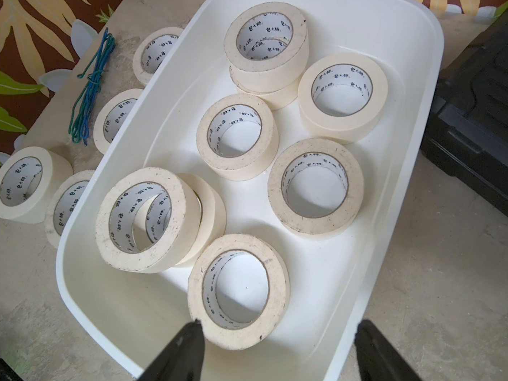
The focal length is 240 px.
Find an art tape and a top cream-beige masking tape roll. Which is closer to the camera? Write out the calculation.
Art tape: pixel (312, 153), depth ~ 30.8 cm
Top cream-beige masking tape roll: pixel (266, 37), depth ~ 37.6 cm
Comparison: 30.8 < 37.6
Closer: art tape
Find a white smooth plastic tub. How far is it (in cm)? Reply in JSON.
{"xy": [130, 309], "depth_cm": 28.5}
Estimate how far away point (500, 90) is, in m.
0.248
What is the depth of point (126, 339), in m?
0.244
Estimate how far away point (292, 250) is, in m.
0.311
